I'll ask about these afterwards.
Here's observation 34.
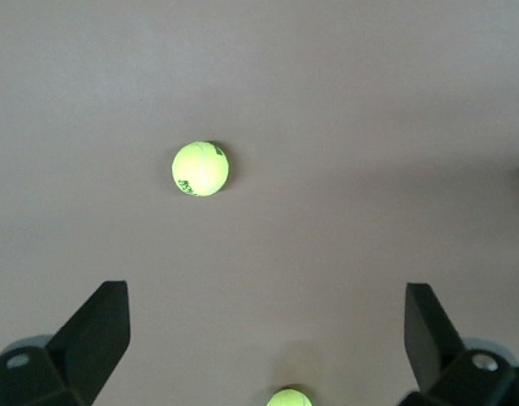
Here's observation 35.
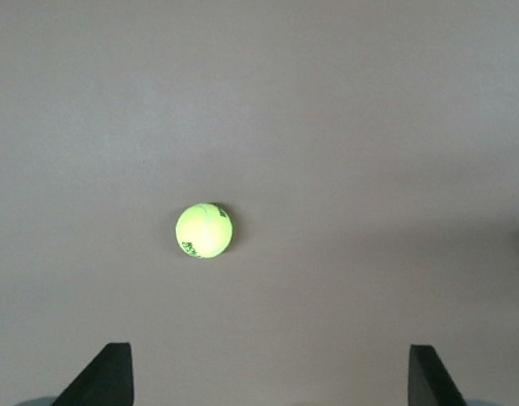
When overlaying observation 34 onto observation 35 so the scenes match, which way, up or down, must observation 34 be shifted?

down

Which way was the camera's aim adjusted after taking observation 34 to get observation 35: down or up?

up

